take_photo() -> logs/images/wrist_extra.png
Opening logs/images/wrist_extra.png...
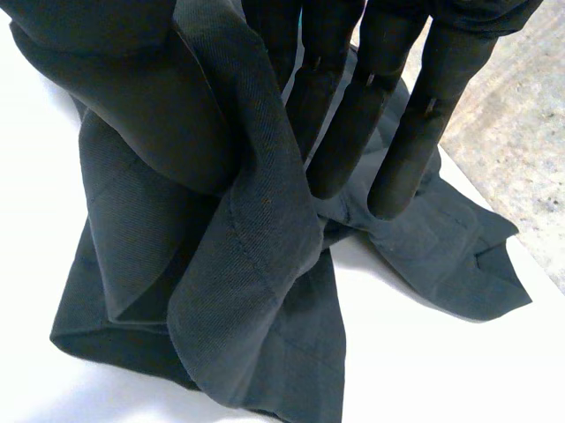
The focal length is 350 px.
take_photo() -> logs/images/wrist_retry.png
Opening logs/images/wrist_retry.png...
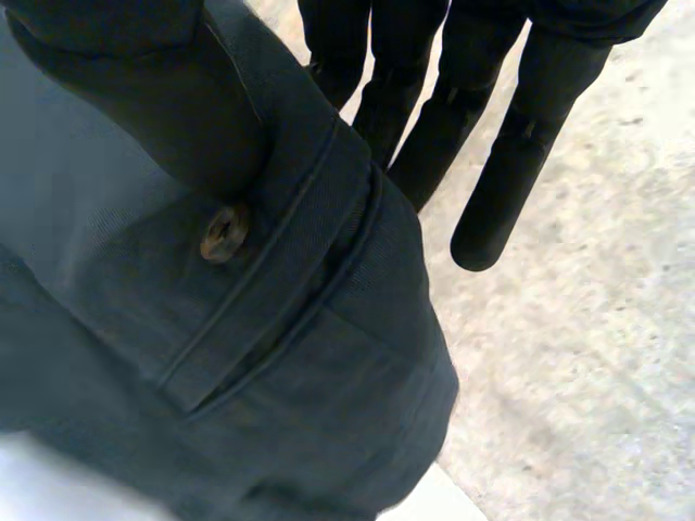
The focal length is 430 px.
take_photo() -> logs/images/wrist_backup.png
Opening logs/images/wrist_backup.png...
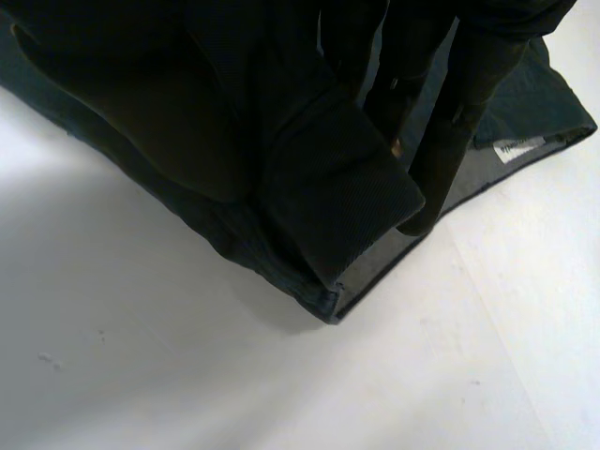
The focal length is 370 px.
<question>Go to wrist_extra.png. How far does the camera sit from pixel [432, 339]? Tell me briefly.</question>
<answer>283 millimeters from the camera.</answer>
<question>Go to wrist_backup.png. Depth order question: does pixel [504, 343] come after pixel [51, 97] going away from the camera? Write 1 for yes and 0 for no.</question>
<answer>1</answer>
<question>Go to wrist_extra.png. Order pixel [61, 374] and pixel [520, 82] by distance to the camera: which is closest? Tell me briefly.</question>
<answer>It looks like pixel [61, 374] is nearer.</answer>
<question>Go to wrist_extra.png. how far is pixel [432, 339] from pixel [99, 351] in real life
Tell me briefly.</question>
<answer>About 247 millimeters apart.</answer>
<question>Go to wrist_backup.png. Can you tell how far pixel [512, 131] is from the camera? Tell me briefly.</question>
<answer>Its depth is about 284 millimeters.</answer>
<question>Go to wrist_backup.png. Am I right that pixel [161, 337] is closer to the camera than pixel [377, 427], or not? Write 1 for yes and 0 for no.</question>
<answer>1</answer>
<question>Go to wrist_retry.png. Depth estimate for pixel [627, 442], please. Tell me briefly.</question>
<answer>It's 584 millimeters away.</answer>
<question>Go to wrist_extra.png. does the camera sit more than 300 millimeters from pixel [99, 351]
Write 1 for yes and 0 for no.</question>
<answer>0</answer>
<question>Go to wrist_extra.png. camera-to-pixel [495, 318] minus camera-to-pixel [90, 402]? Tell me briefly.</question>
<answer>210 millimeters.</answer>
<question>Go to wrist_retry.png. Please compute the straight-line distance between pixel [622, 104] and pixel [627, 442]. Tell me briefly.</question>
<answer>roughly 465 millimeters</answer>
